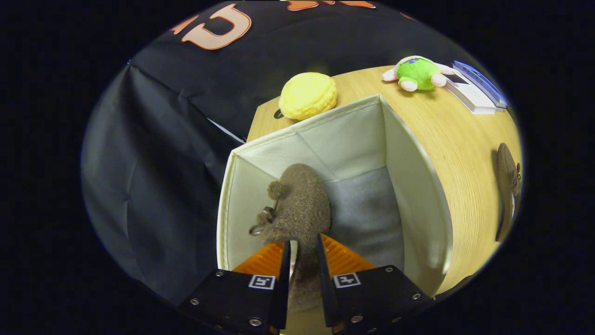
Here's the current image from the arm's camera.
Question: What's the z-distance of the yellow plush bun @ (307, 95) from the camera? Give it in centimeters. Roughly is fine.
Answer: 31 centimeters from the camera.

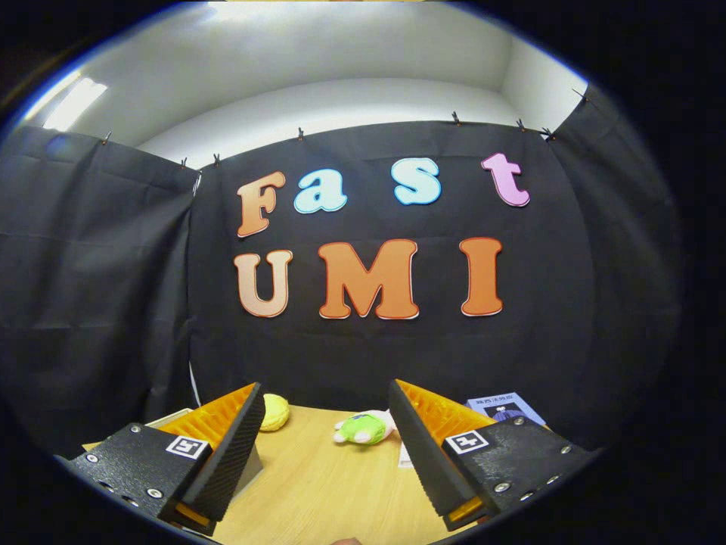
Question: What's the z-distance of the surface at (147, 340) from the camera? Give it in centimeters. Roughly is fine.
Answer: 75 centimeters from the camera.

